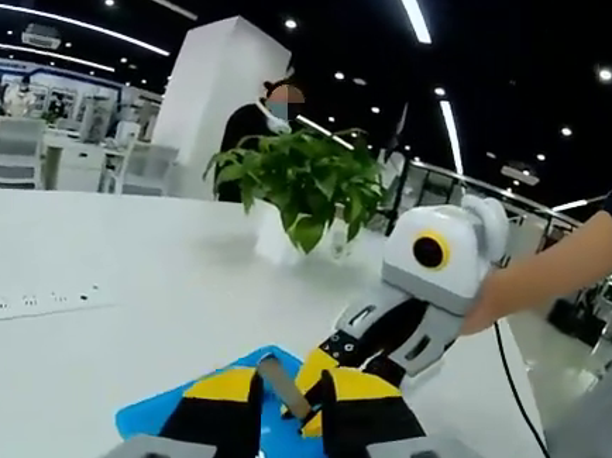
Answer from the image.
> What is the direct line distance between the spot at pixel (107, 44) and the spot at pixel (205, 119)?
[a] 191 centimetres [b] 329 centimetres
b
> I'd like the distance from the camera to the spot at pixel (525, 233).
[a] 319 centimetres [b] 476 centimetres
b
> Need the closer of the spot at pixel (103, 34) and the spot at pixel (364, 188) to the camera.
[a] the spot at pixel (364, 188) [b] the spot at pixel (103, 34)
a
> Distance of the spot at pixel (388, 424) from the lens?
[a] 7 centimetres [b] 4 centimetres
a
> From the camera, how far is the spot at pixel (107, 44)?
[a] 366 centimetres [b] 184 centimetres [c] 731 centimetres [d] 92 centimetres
a
